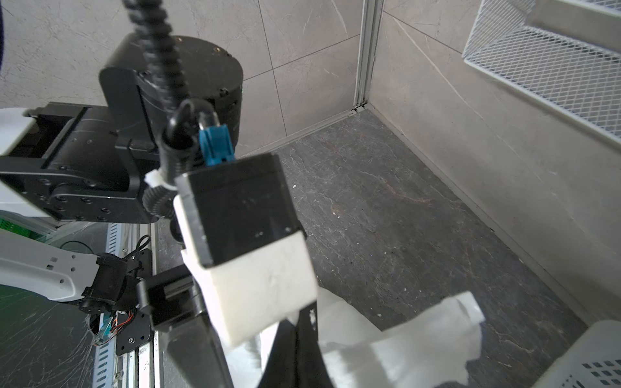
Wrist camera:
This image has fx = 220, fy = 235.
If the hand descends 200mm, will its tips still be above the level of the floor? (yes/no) Yes
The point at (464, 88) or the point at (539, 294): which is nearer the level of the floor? The point at (539, 294)
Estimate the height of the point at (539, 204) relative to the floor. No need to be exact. About 83mm
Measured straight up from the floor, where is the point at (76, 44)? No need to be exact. About 332mm
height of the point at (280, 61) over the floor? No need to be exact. About 180mm
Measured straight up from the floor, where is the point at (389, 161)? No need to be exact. About 0mm
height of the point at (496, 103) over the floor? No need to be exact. About 183mm
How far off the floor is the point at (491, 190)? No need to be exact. About 41mm
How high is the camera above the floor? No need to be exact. About 466mm
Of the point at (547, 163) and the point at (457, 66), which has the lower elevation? The point at (547, 163)
